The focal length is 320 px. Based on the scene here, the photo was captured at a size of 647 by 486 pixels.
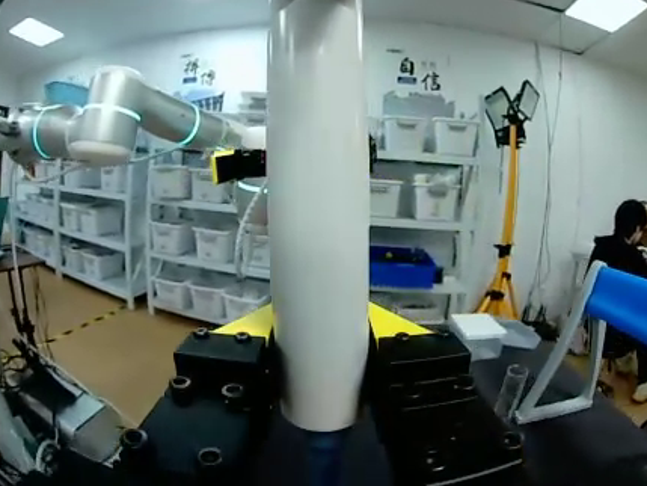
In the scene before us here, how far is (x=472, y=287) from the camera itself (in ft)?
7.931

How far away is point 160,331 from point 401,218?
188.8cm

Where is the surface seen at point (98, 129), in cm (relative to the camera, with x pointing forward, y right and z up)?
(42.7, -39.4, 18.0)

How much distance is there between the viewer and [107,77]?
423 millimetres

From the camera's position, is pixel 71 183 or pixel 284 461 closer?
pixel 284 461

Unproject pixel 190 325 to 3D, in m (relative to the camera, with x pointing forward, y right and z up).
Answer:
(2.288, -1.022, -0.671)

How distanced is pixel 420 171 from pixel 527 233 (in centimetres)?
111.4

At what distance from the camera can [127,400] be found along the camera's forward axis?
1272 millimetres

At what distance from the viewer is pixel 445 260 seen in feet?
8.058

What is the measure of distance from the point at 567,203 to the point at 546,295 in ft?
2.779

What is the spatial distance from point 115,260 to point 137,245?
1.677ft

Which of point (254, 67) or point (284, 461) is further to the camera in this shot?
point (254, 67)

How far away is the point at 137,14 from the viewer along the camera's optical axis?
6.650ft

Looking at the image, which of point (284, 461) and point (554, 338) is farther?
point (554, 338)

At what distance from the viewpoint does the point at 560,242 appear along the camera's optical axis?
228.4 cm

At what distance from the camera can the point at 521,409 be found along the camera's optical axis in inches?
15.57

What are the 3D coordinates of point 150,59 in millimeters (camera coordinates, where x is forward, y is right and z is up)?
(2573, -1855, 1842)

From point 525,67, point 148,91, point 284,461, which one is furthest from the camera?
point 525,67

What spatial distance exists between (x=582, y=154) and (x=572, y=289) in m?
1.233

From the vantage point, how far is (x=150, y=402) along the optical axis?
131.9 cm

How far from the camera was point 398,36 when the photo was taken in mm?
2221

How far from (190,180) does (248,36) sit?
1.467m

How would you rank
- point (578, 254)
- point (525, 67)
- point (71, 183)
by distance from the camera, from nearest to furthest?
point (578, 254) → point (525, 67) → point (71, 183)
